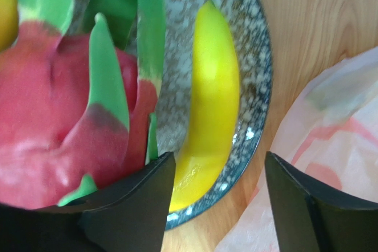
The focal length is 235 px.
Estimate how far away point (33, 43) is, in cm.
10.9
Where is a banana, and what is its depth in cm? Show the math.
Pixel: (212, 103)
Edge pixels: (190, 107), (238, 114)
Size in the image = √((238 - 190)² + (114 - 107)²) = 49 px
True size ≈ 2.9 cm
Depth = focal length · true size / size in the image = 235 · 2.9 / 49 = 13.9 cm
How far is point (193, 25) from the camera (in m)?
0.152
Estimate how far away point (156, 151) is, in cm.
13.5
